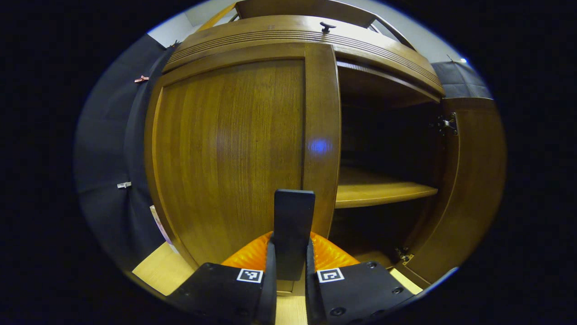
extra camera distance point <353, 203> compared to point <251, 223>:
4.1 cm
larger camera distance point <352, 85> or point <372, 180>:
point <372, 180>
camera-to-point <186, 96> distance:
13.5 cm
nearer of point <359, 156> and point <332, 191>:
point <332, 191>
